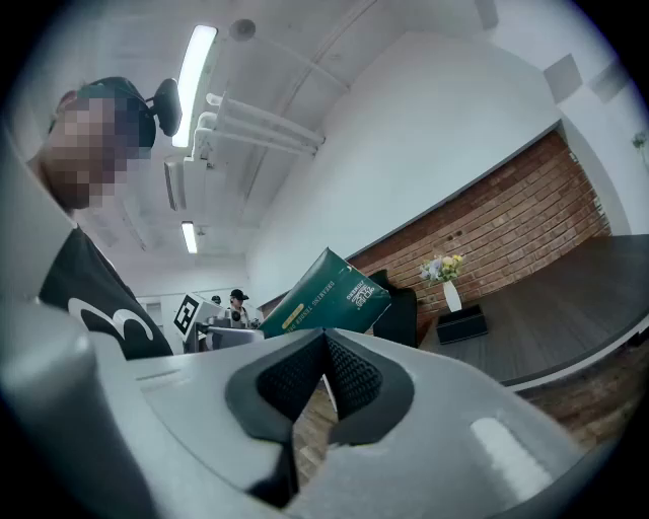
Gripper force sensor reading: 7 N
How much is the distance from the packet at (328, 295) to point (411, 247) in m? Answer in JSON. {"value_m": 1.10}
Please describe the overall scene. The view is a wide, curved one of an indoor space with white walls, a brick section and a ceiling with exposed pipes and lights. A gripper with dark fingertips is in the foreground with a green package just beyond it, and a white vase of flowers stands to the right. A person in a cap and dark clothing is on the left, with their face blurred, and someone else in a cap is in the background.
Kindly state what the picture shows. The picture shows a gripper in front of a green package in a white-walled room, with a person at the left and a vase of flowers near a brick wall at the right.
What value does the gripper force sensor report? The gripper force sensor reports 7 N.
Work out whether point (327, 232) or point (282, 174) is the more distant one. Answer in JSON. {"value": "point (282, 174)"}
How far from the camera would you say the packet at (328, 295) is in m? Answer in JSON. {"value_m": 0.14}
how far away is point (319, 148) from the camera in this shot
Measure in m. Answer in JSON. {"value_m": 1.55}
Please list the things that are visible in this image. The image shows a green package, a gripper, a vase of flowers, a dark surface, a brick wall, ceiling lights, pipes and people wearing caps.
